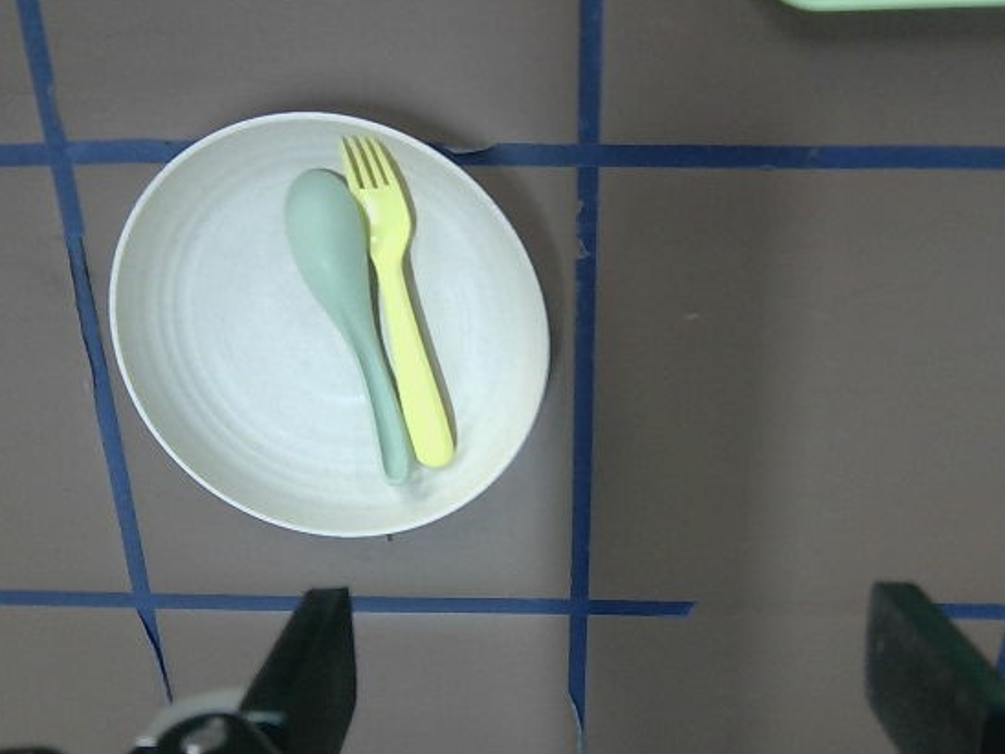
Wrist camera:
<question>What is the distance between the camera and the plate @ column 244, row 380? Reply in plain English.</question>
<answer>In camera coordinates, the plate @ column 244, row 380 has a depth of 421 mm.</answer>
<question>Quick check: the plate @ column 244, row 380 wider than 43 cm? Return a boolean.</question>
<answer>false</answer>
